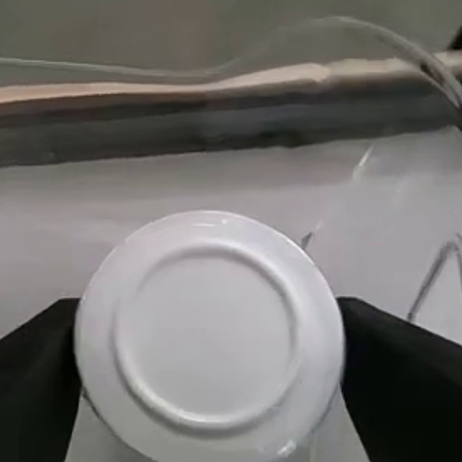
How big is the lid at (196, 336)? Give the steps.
Actual size ≈ 4.4 cm
Edge pixels: (89, 283), (329, 402)
Size in the image = √((329 - 89)² + (402 - 283)²) = 268 px
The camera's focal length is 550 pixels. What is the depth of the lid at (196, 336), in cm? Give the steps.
Depth = focal length × actual size / size in the image = 550 × 4.4 / 268 = 9.0 cm
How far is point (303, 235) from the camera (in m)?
0.217
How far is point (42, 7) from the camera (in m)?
1.348
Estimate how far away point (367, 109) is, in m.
0.227
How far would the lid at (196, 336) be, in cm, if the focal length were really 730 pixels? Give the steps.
Depth = focal length × actual size / size in the image = 730 × 4.4 / 268 = 12.0 cm
